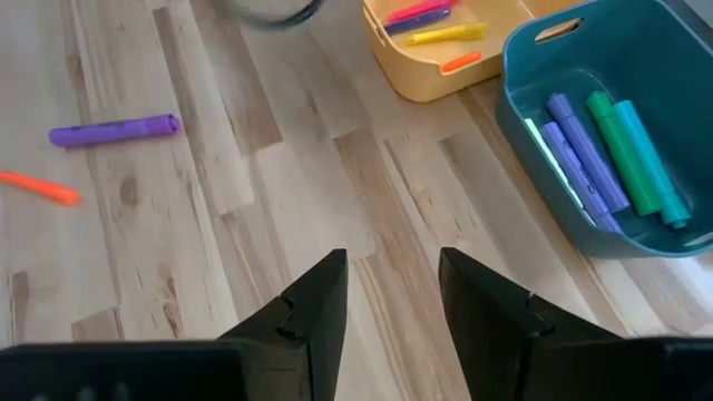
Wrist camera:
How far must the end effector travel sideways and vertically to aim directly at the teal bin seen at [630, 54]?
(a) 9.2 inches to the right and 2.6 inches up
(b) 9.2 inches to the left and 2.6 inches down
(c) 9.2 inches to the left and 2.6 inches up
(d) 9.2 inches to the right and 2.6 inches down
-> (a) 9.2 inches to the right and 2.6 inches up
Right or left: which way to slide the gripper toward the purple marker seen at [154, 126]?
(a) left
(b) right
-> (a) left
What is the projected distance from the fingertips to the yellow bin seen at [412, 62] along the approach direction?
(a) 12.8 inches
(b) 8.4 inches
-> (b) 8.4 inches
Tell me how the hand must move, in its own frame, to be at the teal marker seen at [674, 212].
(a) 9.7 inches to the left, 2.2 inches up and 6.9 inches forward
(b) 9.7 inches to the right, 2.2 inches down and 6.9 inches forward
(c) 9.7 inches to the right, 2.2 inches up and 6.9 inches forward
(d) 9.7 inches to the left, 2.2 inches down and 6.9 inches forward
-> (b) 9.7 inches to the right, 2.2 inches down and 6.9 inches forward
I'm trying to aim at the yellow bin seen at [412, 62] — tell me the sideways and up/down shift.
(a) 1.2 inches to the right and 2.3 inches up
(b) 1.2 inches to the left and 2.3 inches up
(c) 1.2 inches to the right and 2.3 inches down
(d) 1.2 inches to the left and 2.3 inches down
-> (a) 1.2 inches to the right and 2.3 inches up
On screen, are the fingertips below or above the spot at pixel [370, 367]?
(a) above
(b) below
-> (a) above
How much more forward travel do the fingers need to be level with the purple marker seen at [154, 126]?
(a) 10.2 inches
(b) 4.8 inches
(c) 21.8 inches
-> (a) 10.2 inches
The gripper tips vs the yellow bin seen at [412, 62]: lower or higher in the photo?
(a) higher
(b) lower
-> (b) lower
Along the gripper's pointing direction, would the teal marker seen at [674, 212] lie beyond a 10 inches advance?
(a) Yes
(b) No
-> (b) No
